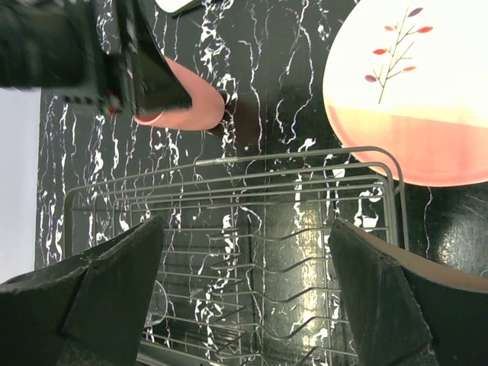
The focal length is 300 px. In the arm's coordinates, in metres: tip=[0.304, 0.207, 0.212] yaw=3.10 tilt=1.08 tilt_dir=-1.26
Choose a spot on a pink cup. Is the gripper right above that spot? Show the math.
Pink cup: at (206, 113)
Spot straight below the gripper: (347, 219)
Error right in the image ≈ -0.150 m
Error up in the image ≈ 0.129 m
Image right, in the arm's axes = (cos(yaw), sin(yaw)) = (cos(3.10), sin(3.10)) = (-0.999, 0.042)
Image up, in the arm's axes = (-sin(yaw), cos(yaw)) = (-0.042, -0.999)
Move = error right × image right + error up × image up = -0.150 × (-0.999, 0.042) + 0.129 × (-0.042, -0.999) = (0.144, -0.135) m
New position = tip + move = (0.304, 0.207) + (0.144, -0.135) = (0.448, 0.072) m
Distance to move = √(0.144² + (-0.135)²) = 0.197 m
Lined up (within 0.02 m)? 0.197 ≥ 0.02, so no
